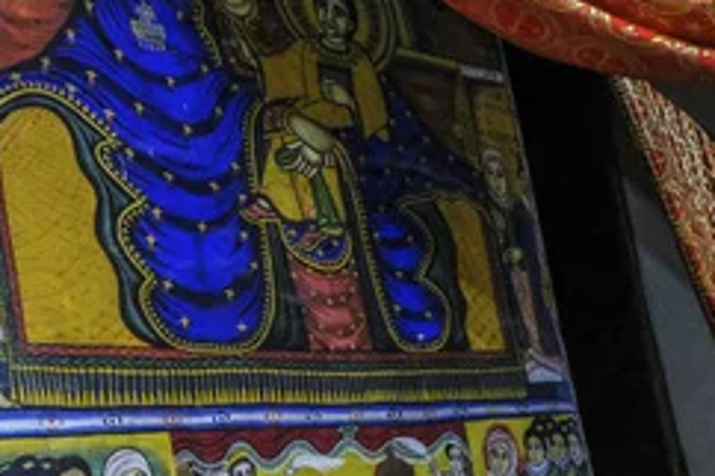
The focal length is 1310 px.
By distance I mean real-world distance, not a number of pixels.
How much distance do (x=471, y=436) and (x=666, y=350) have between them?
213 centimetres

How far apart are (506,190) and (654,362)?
175 centimetres

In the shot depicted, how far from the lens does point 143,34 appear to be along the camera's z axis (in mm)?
3041

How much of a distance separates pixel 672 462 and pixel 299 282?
246 cm

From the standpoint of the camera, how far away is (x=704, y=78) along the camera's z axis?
234 cm

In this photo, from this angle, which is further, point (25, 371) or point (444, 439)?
point (444, 439)

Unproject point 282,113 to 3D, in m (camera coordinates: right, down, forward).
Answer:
(-0.17, -0.29, 3.22)

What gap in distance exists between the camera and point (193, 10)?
3.15 m

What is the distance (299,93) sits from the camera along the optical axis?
328cm

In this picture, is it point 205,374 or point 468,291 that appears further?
point 468,291

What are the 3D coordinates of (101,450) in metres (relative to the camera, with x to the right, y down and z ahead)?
(-0.49, 0.41, 2.62)

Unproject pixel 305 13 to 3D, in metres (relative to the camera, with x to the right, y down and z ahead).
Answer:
(-0.12, -0.55, 3.38)

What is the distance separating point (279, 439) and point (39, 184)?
0.71 meters

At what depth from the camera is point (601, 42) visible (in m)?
2.41

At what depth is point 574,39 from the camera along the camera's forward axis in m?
2.46

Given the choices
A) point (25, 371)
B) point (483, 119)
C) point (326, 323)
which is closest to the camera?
point (25, 371)

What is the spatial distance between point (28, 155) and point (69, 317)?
34cm

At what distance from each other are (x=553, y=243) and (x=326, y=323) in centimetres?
243

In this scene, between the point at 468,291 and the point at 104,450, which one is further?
the point at 468,291

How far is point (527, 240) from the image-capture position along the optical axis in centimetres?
364

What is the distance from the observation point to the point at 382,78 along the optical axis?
3.49 metres

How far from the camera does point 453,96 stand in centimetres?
365

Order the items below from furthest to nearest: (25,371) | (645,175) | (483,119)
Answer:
(645,175) > (483,119) > (25,371)
